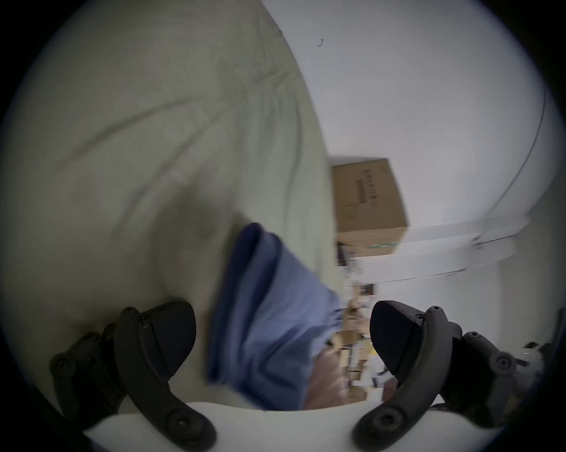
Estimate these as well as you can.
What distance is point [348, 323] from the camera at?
Point [348, 323] sits about 1.63 metres away.
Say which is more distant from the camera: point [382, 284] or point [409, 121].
Point [382, 284] sits farther back.
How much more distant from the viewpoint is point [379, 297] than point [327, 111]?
The gap is 1.92 metres.
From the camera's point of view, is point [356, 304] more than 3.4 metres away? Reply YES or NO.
NO
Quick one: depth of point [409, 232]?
2.14 metres.
